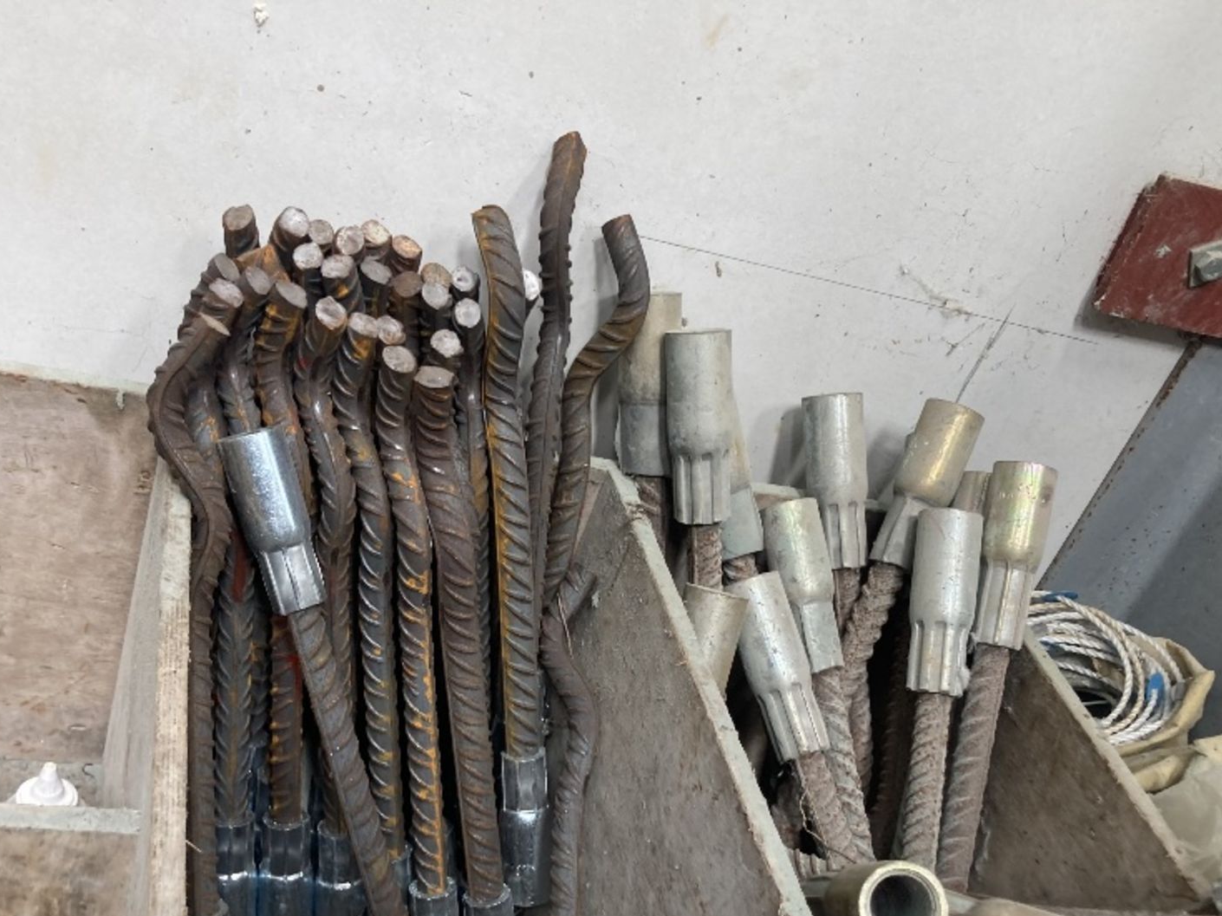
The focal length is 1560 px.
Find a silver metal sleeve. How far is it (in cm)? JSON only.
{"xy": [944, 600], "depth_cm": 117.9}
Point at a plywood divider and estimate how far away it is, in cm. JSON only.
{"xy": [154, 764], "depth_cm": 87.8}
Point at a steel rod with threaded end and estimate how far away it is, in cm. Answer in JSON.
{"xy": [199, 645], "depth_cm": 103.3}
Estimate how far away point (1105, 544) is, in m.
1.547
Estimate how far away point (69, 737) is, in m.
1.267
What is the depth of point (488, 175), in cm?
114.3
